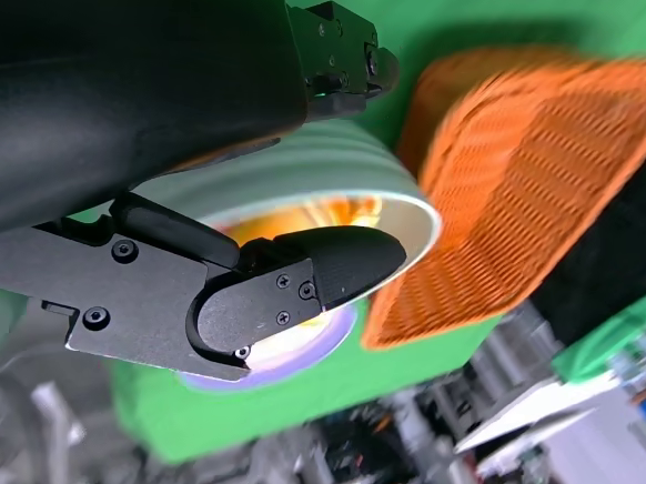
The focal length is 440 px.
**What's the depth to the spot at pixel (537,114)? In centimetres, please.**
Depth: 36.4 cm.

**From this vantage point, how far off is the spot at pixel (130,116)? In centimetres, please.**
Roughly 7.2 cm from the viewpoint.

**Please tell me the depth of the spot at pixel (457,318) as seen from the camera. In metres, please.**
Approximately 0.450 m.

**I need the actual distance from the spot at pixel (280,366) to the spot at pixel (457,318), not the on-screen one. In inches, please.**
About 9.0 in apart.

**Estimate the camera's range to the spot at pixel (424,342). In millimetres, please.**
About 693 mm from the camera.

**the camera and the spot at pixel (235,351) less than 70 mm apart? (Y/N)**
N

